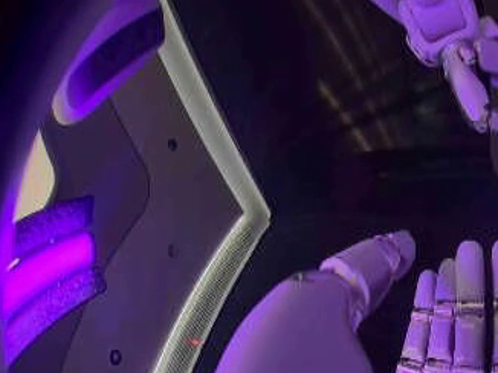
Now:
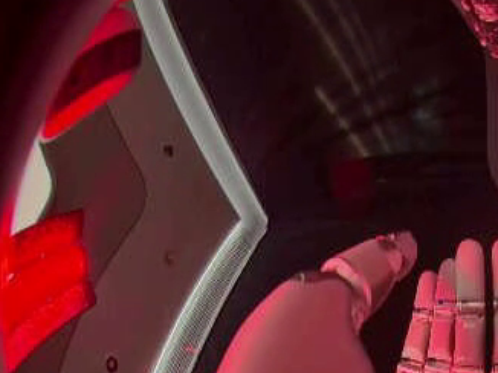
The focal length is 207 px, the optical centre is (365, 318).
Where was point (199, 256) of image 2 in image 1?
[201, 250]
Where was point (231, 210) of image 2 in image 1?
[234, 203]
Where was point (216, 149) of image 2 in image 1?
[218, 144]
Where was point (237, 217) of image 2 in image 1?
[240, 211]
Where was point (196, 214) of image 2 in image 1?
[198, 209]
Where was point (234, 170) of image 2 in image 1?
[236, 165]
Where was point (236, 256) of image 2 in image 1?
[238, 250]
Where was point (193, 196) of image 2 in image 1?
[195, 191]
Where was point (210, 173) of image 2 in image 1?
[212, 168]
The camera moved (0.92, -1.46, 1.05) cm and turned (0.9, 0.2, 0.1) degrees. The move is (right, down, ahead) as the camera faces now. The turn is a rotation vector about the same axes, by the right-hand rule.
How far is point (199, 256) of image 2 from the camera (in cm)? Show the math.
Match in image 1: (201, 250)
Lens distortion: too large to triangulate
Depth ≈ 120.6 cm
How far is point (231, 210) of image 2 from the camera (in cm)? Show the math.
Match in image 1: (234, 203)
Lens distortion: too large to triangulate
Depth ≈ 144.0 cm
